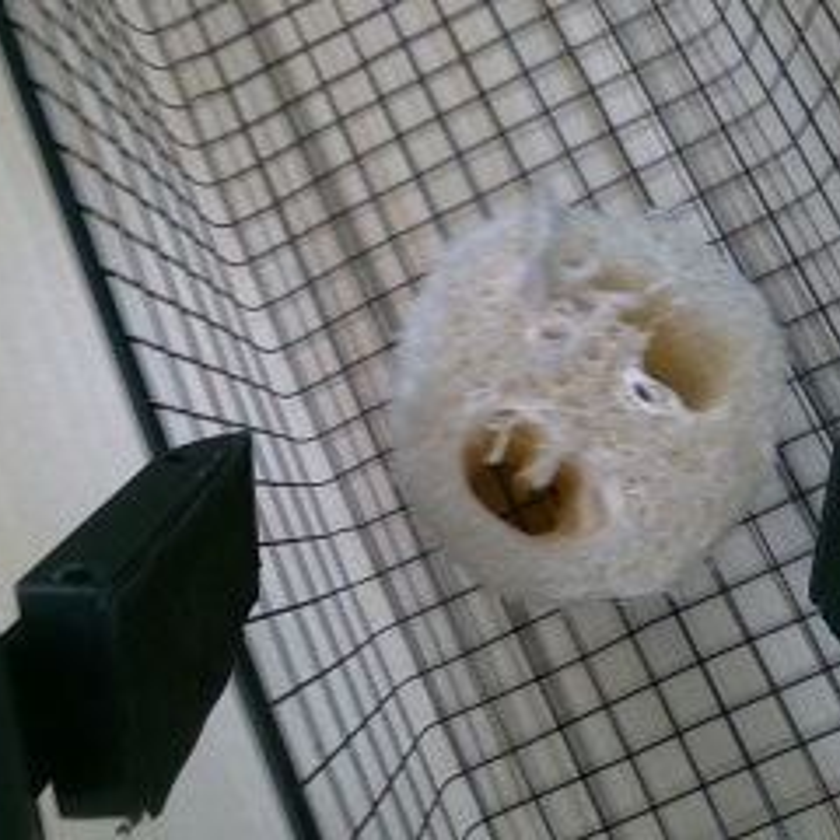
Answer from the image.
Q: With the gripper opened to 30 mm, will the pale round loofah fit between the fingers?
A: No.
Q: Give me the depth of the pale round loofah. I need it in millimeters.
A: About 113 mm.
